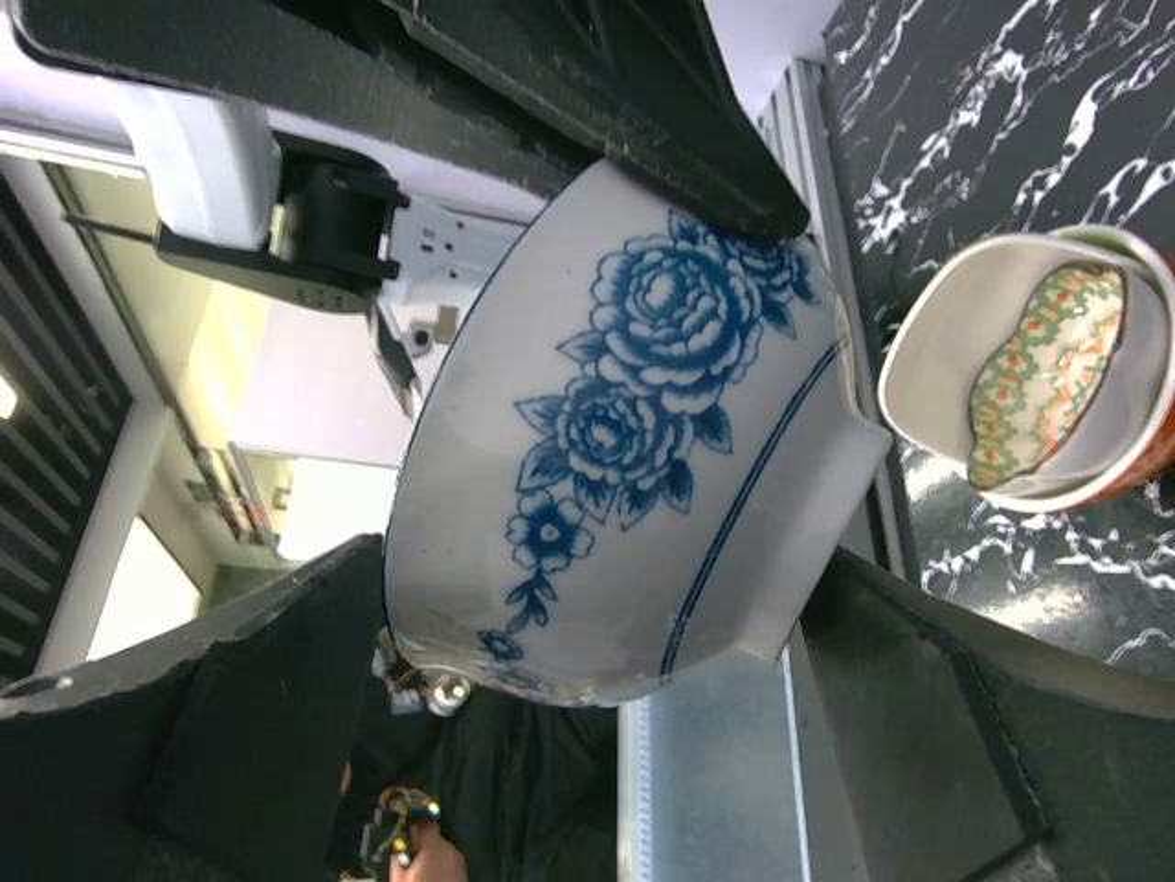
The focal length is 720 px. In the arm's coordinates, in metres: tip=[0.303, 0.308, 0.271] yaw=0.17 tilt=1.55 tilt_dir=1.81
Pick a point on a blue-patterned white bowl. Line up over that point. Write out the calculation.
Blue-patterned white bowl: at (643, 460)
Spot straight below the gripper: right of the picture
Error right in the picture ≈ 0.049 m (measured in the arm's xy plane; from this camera angle, the point appears left of the landing spot)
Error up in the picture ≈ -0.012 m
Picture right, in the arm's axes = (cos(yaw), sin(yaw)) = (cos(0.17), sin(0.17)) = (0.986, 0.169)
Picture up, in the arm's axes = (-sin(yaw), cos(yaw)) = (-0.169, 0.986)
Move = error right × picture right + error up × picture up = 0.049 × (0.986, 0.169) + (-0.012) × (-0.169, 0.986) = (0.050, -0.004) m
Goal = tip + move = (0.303, 0.308) + (0.050, -0.004) = (0.353, 0.304) m
Distance to move = √(0.050² + (-0.004)²) = 0.050 m
Lined up before the move (within 0.02 m)? 0.050 ≥ 0.02, so no
